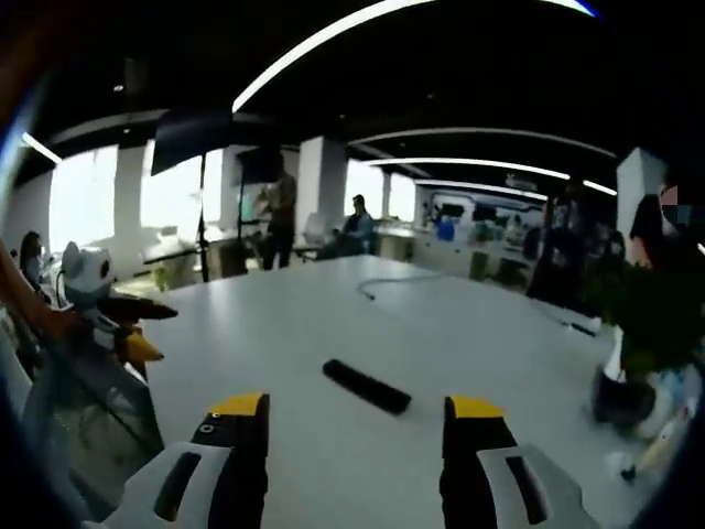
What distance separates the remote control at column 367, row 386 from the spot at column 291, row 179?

Between the remote control at column 367, row 386 and the spot at column 291, row 179, the distance is 269.7 cm.

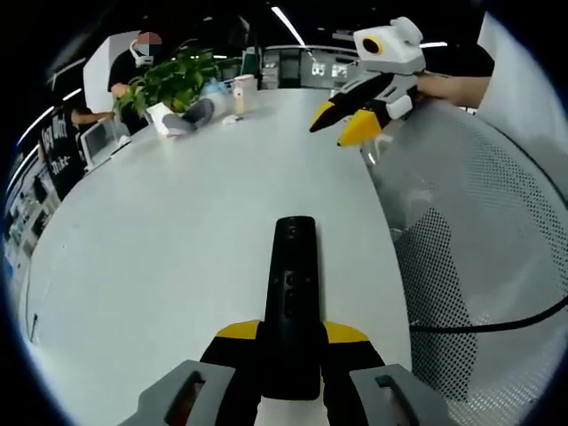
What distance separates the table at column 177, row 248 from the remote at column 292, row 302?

Between the table at column 177, row 248 and the remote at column 292, row 302, the distance is 14.0 cm.

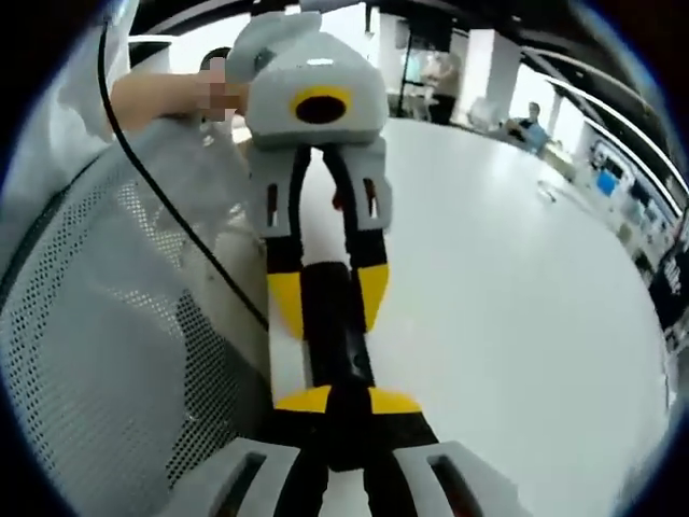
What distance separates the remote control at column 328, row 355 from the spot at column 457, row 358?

Between the remote control at column 328, row 355 and the spot at column 457, row 358, the distance is 9.7 cm.

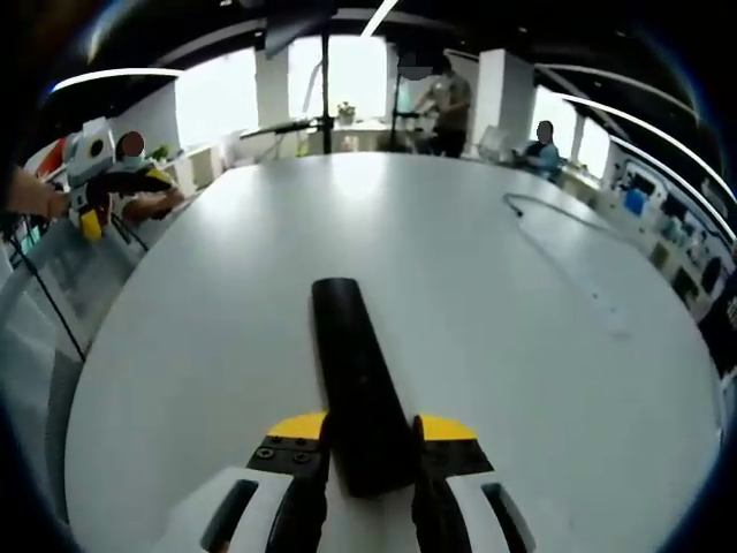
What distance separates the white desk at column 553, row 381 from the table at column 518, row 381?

Between the white desk at column 553, row 381 and the table at column 518, row 381, the distance is 3.5 cm.

